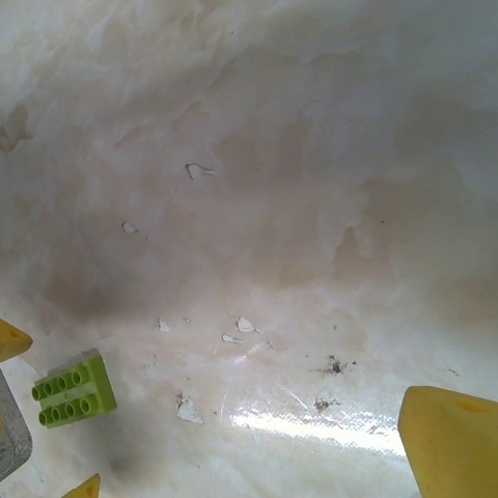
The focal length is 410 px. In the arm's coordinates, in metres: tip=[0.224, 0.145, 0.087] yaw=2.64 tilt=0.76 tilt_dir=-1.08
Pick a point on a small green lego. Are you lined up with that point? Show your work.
Small green lego: at (76, 393)
Going straight down, the gripper lands at: (327, 335)
Gap right in the image ≈ -0.145 m
Gap up in the image ≈ -0.056 m
Image right, in the arm's axes = (cos(yaw), sin(yaw)) = (cos(2.64), sin(2.64)) = (-0.877, 0.481)
Image up, in the arm's axes = (-sin(yaw), cos(yaw)) = (-0.481, -0.877)
Move = gap right · image right + gap up · image up = -0.145 · (-0.877, 0.481) + (-0.056) · (-0.481, -0.877) = (0.154, -0.021) m
Target = tip + move = (0.224, 0.145) + (0.154, -0.021) = (0.378, 0.124) m
Distance to move = √(0.154² + (-0.021)²) = 0.155 m
Lined up (within 0.02 m)? 0.155 ≥ 0.02, so no
